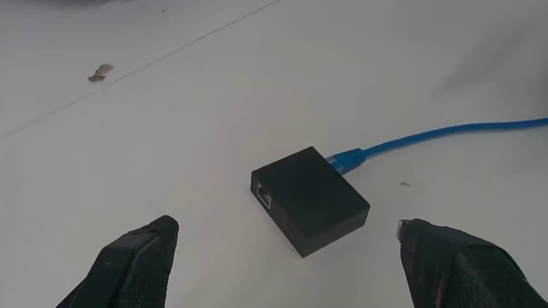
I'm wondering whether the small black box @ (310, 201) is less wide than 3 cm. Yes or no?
No

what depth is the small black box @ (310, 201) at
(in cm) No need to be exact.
21 cm

